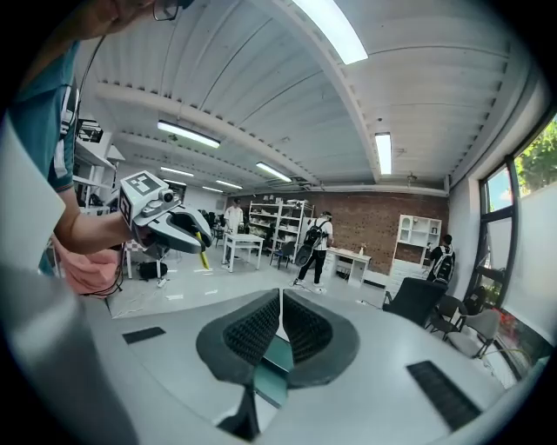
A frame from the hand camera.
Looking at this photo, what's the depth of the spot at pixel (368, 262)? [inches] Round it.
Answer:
Looks like 128 inches.
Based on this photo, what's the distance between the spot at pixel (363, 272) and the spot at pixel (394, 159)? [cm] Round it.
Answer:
Somewhere around 311 centimeters.
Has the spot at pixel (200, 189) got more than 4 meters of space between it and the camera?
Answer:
yes
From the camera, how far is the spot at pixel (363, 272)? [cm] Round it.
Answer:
Approximately 329 centimeters.
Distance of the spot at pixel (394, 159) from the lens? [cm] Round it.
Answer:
It's about 236 centimeters away.
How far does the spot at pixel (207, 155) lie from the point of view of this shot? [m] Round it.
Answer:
About 4.14 meters.
